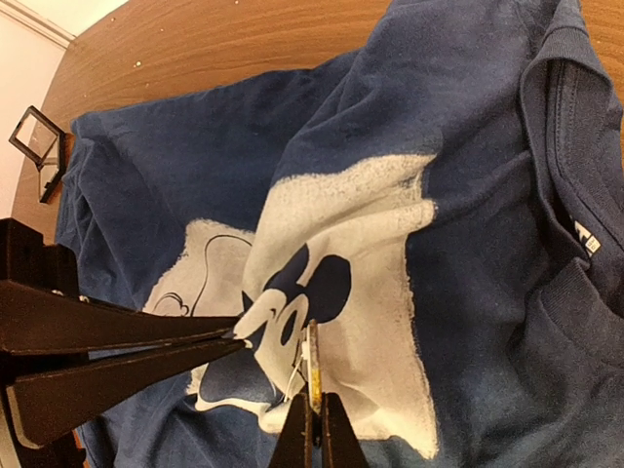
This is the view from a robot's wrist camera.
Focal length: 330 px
The spot at pixel column 326, row 262 is at a depth of 12.9 centimetres.
The estimated distance from the spot at pixel column 526, row 52 to the spot at pixel column 473, row 407 is 17.8 centimetres.
From the look of it, the spot at pixel column 399, row 22 is 14.2 centimetres from the camera.
The distance between the camera and the spot at pixel column 473, row 407 comes out to 13.3 centimetres.
The image puts the spot at pixel column 526, row 52 at a depth of 12.7 centimetres.
Seen from the camera, the spot at pixel column 444, row 321 lies at a depth of 13.8 centimetres.
